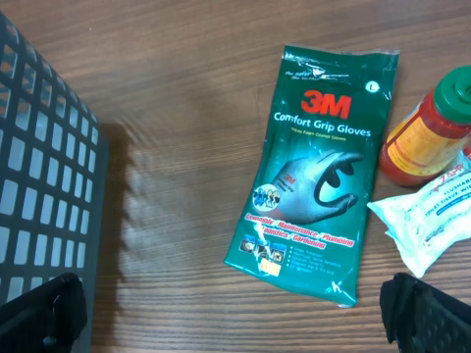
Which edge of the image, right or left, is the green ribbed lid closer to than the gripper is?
right
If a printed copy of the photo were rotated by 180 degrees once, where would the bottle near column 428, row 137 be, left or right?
left
